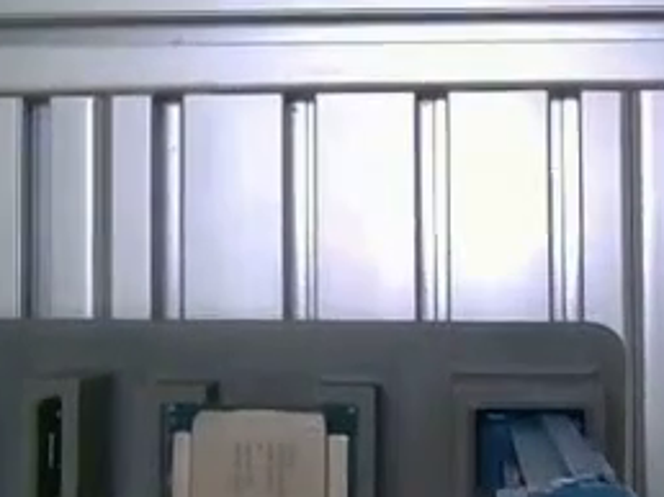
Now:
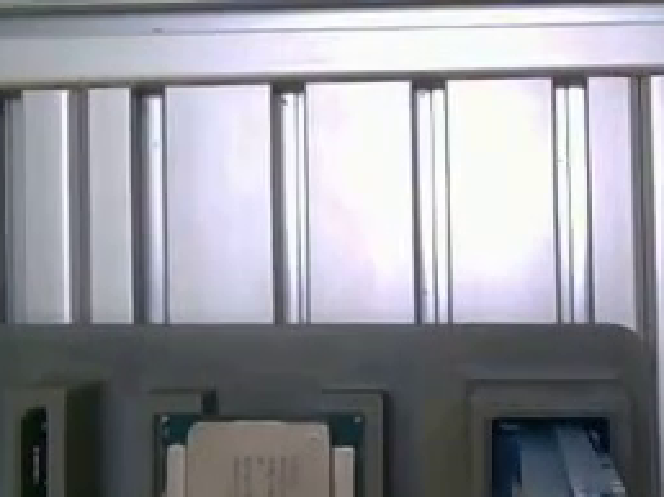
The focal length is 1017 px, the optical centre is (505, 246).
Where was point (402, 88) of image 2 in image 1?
[407, 99]
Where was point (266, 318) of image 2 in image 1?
[275, 314]
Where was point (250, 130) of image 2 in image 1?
[263, 136]
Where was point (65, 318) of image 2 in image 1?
[87, 312]
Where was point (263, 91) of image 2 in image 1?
[276, 100]
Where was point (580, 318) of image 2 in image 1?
[571, 316]
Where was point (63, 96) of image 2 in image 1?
[88, 103]
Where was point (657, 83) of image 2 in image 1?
[647, 97]
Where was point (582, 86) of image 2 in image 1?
[576, 98]
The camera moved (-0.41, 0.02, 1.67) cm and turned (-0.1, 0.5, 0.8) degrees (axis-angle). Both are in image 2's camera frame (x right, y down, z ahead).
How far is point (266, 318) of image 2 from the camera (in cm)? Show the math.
In image 1: (275, 314)
Lens distortion: small
Corrected for the turn = (275, 314) rotated by (0.1, -0.5, -0.8) degrees = (267, 316)
Shift in y = 316 - 318 = -2 px, too small to triangulate
Depth ≈ 28.2 cm
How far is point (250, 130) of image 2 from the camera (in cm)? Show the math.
In image 1: (263, 136)
Lens distortion: small
Corrected for the turn = (263, 136) rotated by (0.1, -0.5, -0.8) degrees = (252, 137)
Shift in y = 137 - 130 = 7 px, too small to triangulate
Depth ≈ 28.5 cm
